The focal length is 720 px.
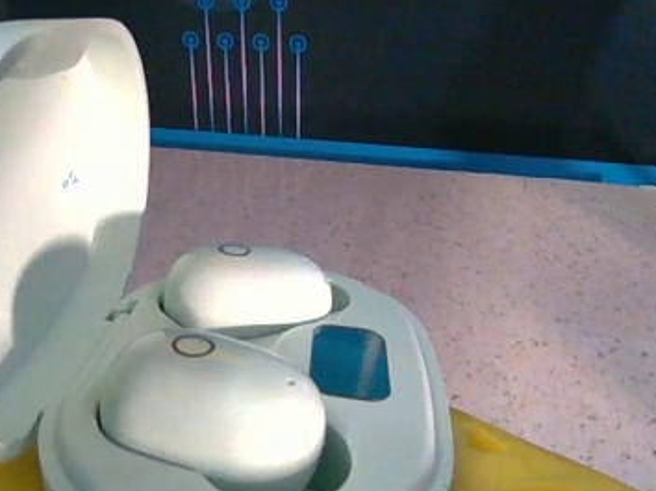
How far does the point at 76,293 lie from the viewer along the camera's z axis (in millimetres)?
94

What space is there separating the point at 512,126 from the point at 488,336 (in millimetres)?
299

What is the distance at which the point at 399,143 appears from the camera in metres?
0.708

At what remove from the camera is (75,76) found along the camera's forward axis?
8.5cm

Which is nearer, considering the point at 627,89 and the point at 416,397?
the point at 416,397

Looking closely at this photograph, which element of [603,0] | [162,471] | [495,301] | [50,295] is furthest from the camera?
[603,0]

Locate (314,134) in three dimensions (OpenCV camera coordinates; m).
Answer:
(-0.015, -0.112, 0.721)

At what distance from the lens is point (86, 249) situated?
96 mm

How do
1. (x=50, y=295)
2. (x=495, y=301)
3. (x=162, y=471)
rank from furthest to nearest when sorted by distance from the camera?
(x=495, y=301) > (x=50, y=295) > (x=162, y=471)

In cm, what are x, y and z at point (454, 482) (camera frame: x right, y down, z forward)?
(1.2, 2.3, 7.3)

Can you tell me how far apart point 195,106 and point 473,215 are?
0.322 meters

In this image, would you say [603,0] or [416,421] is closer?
[416,421]

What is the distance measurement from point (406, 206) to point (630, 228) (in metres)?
0.160

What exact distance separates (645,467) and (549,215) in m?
0.248

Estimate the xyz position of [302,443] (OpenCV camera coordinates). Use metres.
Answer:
(-0.002, 0.017, 0.064)

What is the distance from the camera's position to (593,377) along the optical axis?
407mm

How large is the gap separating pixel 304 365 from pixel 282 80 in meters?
0.648

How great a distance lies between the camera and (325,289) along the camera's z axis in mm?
90

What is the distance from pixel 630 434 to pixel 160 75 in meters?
0.544

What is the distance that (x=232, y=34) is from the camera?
2.255 ft

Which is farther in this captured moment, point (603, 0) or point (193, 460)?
point (603, 0)

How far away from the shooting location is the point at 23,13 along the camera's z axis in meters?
0.721

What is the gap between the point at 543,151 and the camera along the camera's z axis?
0.682 metres
